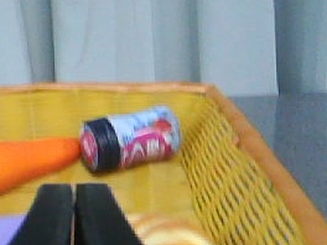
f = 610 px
depth of the point at (70, 207)
(in cm) No need to be exact. Don't use digits. ten centimetres
Need depth of the yellow basket at (289, 208) from the camera. (in cm) No need to be exact. Don't use digits. thirty-two centimetres
Tell me the distance between the camera and the point at (224, 214). (in cm) No need to be exact. Don't use digits. forty centimetres
Give me the depth of the point at (166, 24). (in cm) No need to be exact. Don't use digits. seventy-four centimetres
How far back from the lens is the point at (25, 61)? (in cm) No need to be exact. Don't use digits. seventy-one centimetres
How distant is the yellow basket at (289, 208) from the point at (37, 109)? (in cm) No need to be exact. Don't use digits. thirty centimetres
